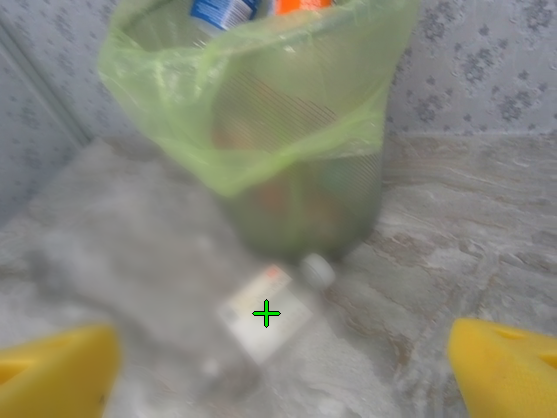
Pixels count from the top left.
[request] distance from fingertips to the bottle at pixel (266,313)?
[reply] 12 inches
